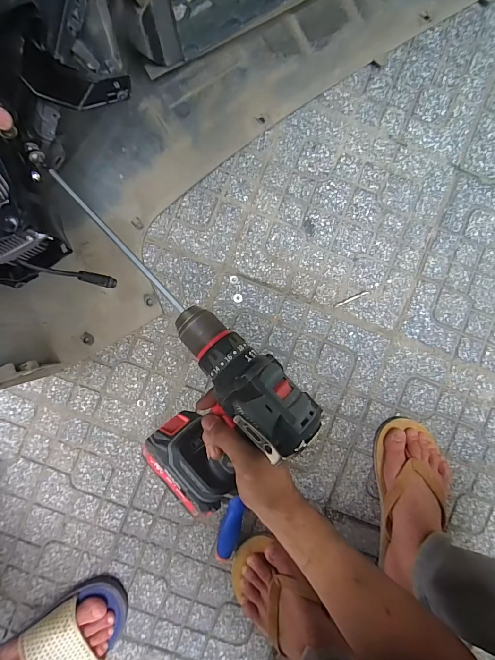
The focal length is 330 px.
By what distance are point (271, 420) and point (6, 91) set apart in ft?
1.371

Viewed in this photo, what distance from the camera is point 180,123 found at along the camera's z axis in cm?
52.6

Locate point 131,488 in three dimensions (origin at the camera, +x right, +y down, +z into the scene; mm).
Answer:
(-185, 253, 524)

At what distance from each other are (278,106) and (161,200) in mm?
238

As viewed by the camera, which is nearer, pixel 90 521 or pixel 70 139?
pixel 70 139

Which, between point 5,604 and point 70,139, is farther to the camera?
point 5,604

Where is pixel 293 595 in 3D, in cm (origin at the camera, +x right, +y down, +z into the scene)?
(6.7, 38.9, 48.1)

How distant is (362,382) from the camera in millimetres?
538

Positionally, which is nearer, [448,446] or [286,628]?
[286,628]

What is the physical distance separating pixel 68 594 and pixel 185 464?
359mm

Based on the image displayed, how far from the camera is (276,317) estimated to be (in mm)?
533

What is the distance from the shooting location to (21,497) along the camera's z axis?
0.518 m

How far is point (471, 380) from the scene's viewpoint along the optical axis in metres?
0.543

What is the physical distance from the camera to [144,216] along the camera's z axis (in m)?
0.525

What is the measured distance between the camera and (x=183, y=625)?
52.2 cm

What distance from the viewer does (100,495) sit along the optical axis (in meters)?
0.520

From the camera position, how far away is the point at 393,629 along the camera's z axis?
11.53 inches

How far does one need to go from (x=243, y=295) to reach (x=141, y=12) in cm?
37.6

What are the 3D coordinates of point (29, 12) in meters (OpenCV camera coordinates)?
(-0.208, -0.302, 0.312)

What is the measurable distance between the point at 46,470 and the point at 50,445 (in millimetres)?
40

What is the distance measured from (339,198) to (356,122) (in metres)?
0.127
